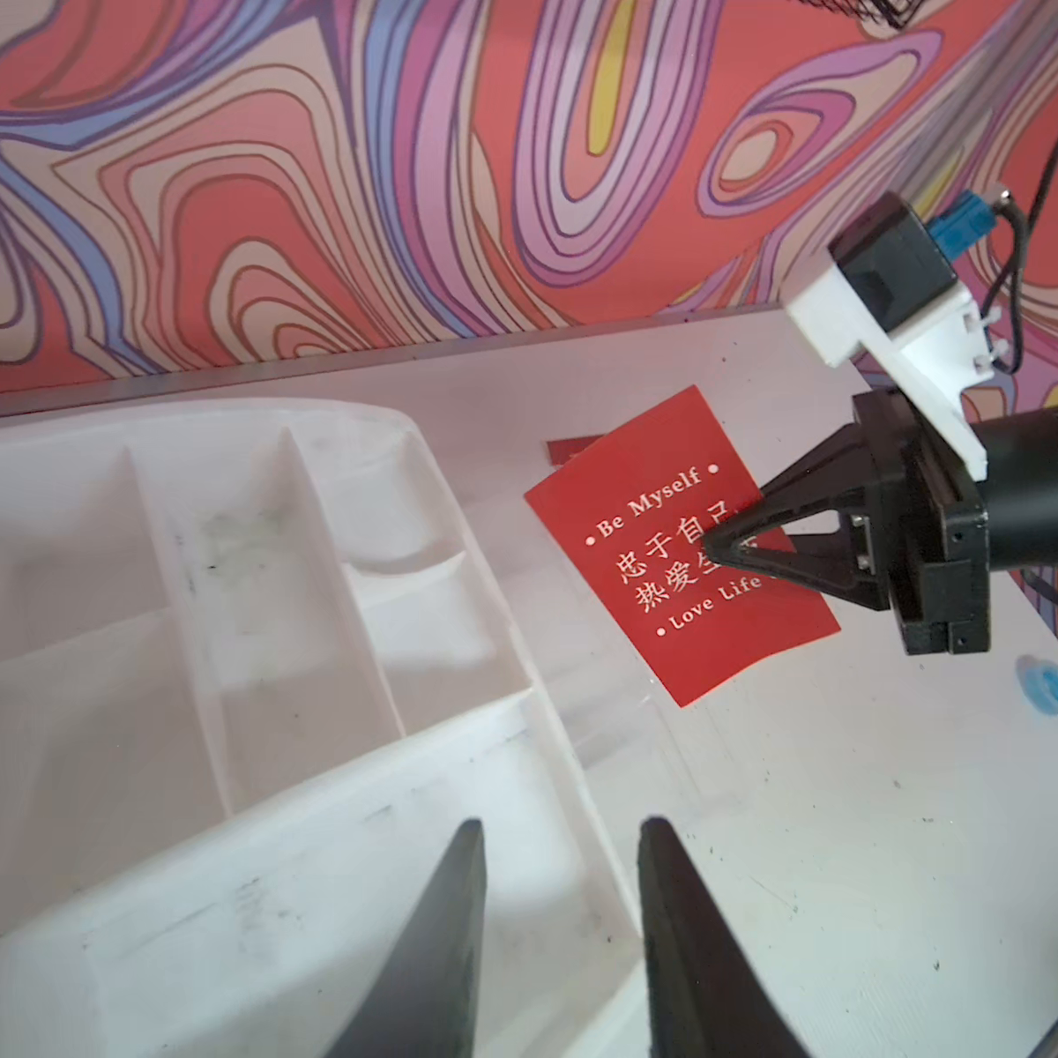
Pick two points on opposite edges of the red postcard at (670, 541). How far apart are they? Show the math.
Physical size ≈ 13.6 cm
Edges: (607, 436), (746, 669)
Size in the image = √((746 - 607)² + (669 - 436)²) = 271 px
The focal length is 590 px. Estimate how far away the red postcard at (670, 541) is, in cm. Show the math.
Depth = focal length · physical size / size in the image = 590 · 13.6 / 271 = 29.6 cm
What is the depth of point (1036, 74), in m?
0.626
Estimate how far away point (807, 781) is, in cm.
50.0
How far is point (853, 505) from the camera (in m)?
0.250
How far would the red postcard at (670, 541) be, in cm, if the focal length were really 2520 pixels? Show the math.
Depth = focal length · physical size / size in the image = 2520 · 13.6 / 271 = 126.5 cm
